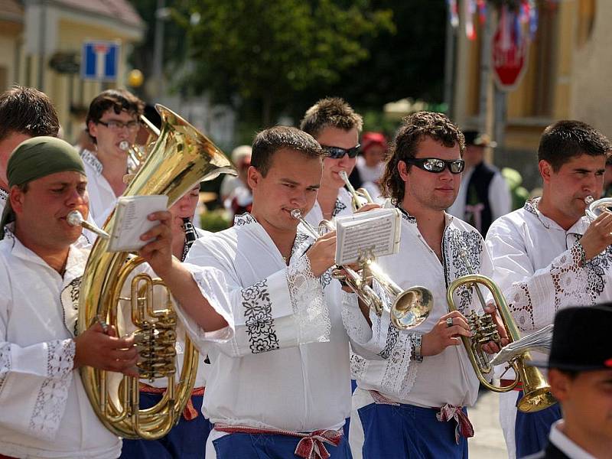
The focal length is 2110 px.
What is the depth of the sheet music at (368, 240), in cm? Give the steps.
Edge pixels: (336, 242), (401, 228)
Physical size: about 24.1 cm
Size in pixels = sqrt((401 - 336)^2 + (242 - 228)^2) = 66 px
Distance from the camera = focal length * physical size / size in pixels = 2110 * 24.1 / 66 = 770.5 cm
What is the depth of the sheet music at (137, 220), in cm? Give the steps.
Edge pixels: (114, 209), (167, 209)
Physical size: about 16.7 cm
Size in pixels = 167 - 114 = 53 px
Distance from the camera = focal length * physical size / size in pixels = 2110 * 16.7 / 53 = 664.8 cm
